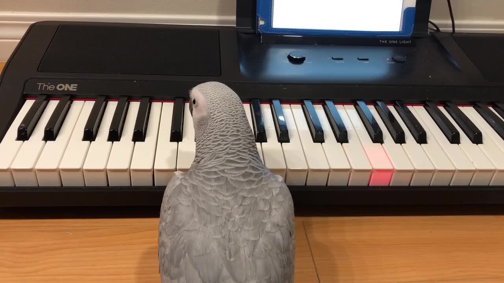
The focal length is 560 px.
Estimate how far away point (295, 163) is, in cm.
59.0
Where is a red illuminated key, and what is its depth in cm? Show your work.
Location: (371, 151)
Opposite edges: (349, 105), (387, 184)
Apparent span = sqrt((387 - 349)**2 + (184 - 105)**2) = 88 px
True span ~ 9.7 cm
Depth = focal length * true span / apparent span = 560 * 9.7 / 88 = 61.7 cm
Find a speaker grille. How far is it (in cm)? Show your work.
Location: (133, 50)
Opposite edges: (47, 50), (219, 52)
Apparent span = sqrt((219 - 47)**2 + (52 - 50)**2) = 172 px
True span ~ 21.9 cm
Depth = focal length * true span / apparent span = 560 * 21.9 / 172 = 71.3 cm
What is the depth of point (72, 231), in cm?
60.1
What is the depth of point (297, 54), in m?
0.719
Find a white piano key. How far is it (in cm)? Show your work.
Location: (57, 149)
Opposite edges: (41, 186), (78, 101)
Apparent span = sqrt((78 - 41)**2 + (186 - 101)**2) = 93 px
True span ~ 9.6 cm
Depth = focal length * true span / apparent span = 560 * 9.6 / 93 = 57.8 cm
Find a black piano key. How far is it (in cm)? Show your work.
Location: (32, 118)
Opposite edges: (19, 140), (45, 95)
Apparent span = sqrt((45 - 19)**2 + (140 - 95)**2) = 52 px
True span ~ 5.7 cm
Depth = focal length * true span / apparent span = 560 * 5.7 / 52 = 61.4 cm
